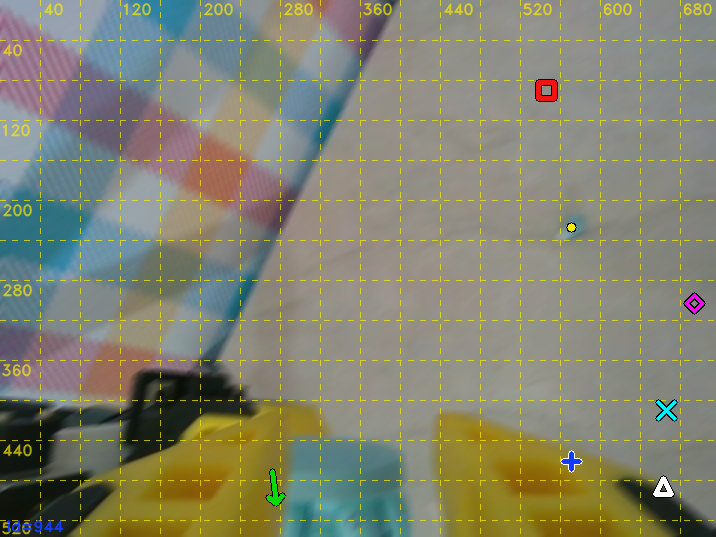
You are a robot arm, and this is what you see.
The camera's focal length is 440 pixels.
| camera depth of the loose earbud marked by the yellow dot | 0.419 metres |
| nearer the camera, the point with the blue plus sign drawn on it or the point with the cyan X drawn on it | the point with the blue plus sign drawn on it |
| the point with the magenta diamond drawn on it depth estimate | 0.351 metres |
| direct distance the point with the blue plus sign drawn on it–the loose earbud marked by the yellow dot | 0.398 metres |
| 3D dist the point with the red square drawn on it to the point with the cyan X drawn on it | 0.352 metres |
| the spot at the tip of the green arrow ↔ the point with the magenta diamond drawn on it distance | 0.396 metres |
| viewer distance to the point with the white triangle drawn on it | 0.328 metres |
